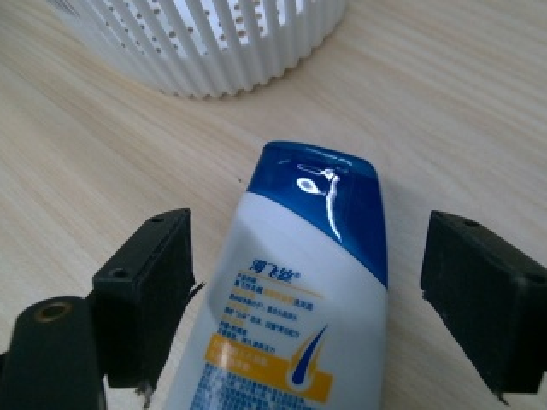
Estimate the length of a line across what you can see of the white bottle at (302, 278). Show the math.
True size ≈ 5.1 cm
Opposite edges: (214, 275), (385, 282)
Size in pixels = √((385 − 214)² + (282 − 275)²) = 171 px
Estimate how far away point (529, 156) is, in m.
0.142
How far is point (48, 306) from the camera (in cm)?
6.3
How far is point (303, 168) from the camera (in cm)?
11.6
